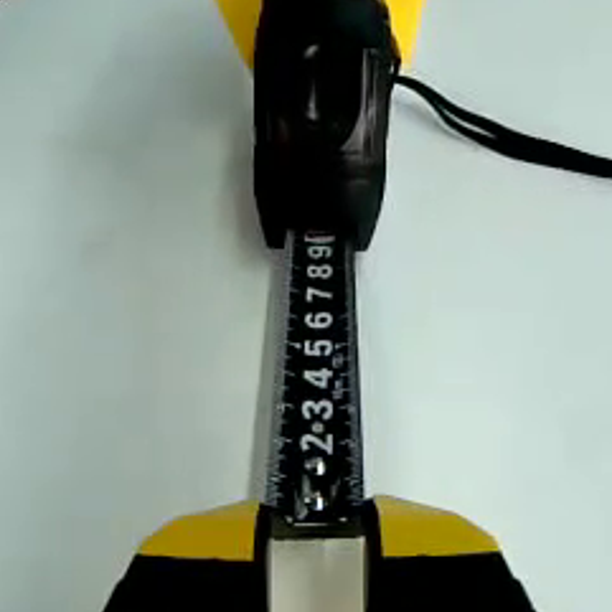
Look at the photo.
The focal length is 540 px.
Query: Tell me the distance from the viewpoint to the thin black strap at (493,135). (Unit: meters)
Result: The depth is 0.248m.
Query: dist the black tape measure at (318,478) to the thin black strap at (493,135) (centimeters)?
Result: Estimated: 18.7cm.
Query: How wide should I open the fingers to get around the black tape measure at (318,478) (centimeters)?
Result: Close to 2.1cm.
